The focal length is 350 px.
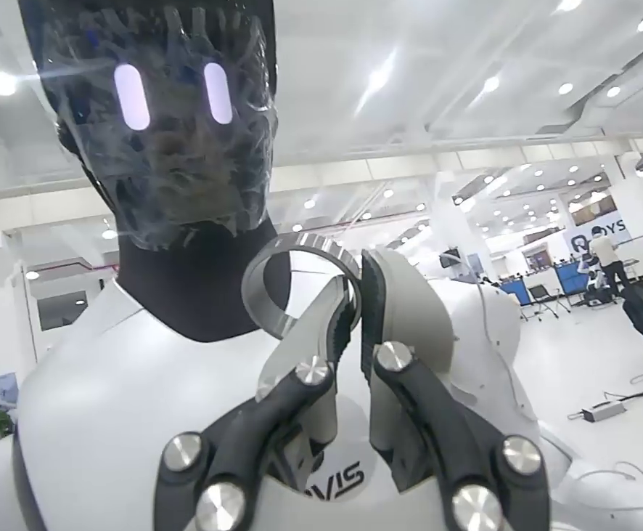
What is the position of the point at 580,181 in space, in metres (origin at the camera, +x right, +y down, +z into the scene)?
(4.936, -1.588, 6.161)

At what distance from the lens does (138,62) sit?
0.713ft

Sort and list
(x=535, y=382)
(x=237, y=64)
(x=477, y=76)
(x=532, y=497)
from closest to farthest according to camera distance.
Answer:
1. (x=532, y=497)
2. (x=237, y=64)
3. (x=535, y=382)
4. (x=477, y=76)

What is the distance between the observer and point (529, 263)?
5.928 meters

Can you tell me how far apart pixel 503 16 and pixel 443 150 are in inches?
79.92

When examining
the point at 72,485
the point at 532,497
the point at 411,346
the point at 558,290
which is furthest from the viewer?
the point at 558,290

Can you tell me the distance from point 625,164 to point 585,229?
4.617 ft

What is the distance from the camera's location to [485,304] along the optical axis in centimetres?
33.2

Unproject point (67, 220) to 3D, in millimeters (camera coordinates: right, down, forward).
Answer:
(-3159, -569, 4464)

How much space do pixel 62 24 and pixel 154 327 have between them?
0.625ft

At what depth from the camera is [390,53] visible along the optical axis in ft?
12.922

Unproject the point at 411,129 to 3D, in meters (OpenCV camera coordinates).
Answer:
(1.398, -2.008, 5.072)

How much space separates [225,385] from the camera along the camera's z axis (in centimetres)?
21.4

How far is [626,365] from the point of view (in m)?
3.062

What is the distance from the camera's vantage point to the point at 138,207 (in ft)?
0.840

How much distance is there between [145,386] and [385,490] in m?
0.161

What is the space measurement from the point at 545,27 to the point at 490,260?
343.0 centimetres

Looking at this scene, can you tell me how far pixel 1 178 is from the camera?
13.695 feet

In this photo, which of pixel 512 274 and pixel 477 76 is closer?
pixel 477 76

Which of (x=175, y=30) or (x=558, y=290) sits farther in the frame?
(x=558, y=290)

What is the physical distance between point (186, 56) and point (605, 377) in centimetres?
409.3

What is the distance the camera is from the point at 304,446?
8.4 centimetres

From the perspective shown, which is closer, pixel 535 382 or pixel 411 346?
pixel 411 346
